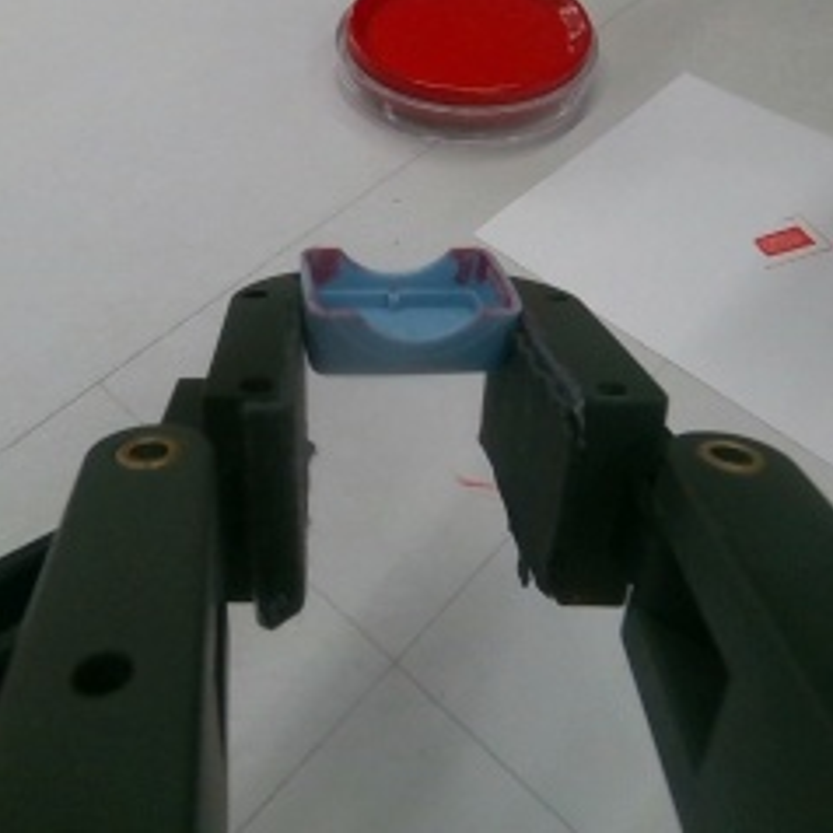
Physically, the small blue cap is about two centimetres in length.
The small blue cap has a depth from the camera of eight centimetres.
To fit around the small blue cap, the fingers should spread one centimetre.
